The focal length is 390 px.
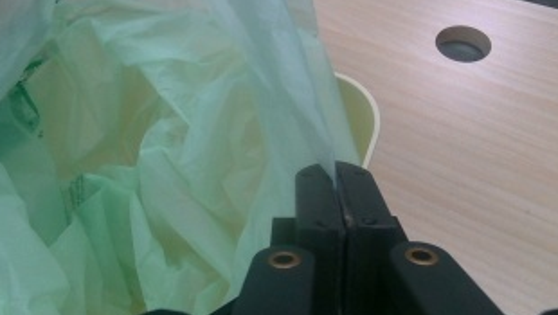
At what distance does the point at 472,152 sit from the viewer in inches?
11.65

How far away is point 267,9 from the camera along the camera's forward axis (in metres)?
0.121

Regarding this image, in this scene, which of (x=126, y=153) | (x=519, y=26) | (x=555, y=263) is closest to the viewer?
(x=126, y=153)

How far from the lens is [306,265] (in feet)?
0.220

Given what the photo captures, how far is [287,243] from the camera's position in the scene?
8.3cm

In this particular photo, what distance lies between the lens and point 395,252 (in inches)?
2.73

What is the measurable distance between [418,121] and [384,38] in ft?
0.340

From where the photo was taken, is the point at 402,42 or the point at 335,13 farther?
the point at 335,13

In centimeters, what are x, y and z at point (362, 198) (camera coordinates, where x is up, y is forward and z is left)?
(-1.0, 8.9, -1.9)

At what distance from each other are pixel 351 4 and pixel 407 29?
2.66 inches

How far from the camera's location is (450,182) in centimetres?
28.4

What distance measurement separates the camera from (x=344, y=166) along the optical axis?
0.113m

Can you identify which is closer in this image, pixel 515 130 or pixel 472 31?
pixel 515 130

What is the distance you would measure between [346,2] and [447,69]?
0.435ft

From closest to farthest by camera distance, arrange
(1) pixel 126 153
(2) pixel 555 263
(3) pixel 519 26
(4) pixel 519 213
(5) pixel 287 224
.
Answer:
(5) pixel 287 224, (1) pixel 126 153, (2) pixel 555 263, (4) pixel 519 213, (3) pixel 519 26

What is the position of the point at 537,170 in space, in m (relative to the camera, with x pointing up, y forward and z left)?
(-0.009, 0.281, -0.192)

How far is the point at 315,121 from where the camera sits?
4.40 inches

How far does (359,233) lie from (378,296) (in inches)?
0.52

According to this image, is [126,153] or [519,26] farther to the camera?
[519,26]

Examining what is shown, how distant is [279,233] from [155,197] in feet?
0.394

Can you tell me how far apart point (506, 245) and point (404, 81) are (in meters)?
0.160

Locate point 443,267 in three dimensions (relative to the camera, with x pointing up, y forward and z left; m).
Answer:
(-0.019, 0.065, -0.028)

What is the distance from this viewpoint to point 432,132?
1.016 ft
